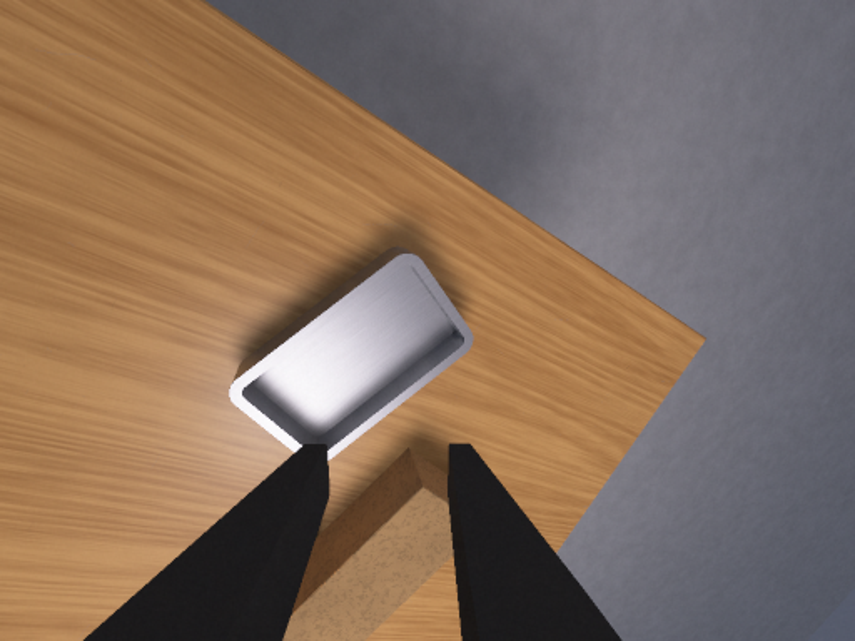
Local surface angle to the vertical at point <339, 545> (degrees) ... 0°
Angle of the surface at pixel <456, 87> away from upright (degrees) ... 90°
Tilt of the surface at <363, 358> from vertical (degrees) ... 90°
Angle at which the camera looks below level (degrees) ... 64°
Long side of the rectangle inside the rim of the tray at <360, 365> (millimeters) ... 145 mm
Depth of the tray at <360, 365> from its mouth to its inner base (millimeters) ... 24 mm
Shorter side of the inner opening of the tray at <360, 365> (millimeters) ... 80 mm
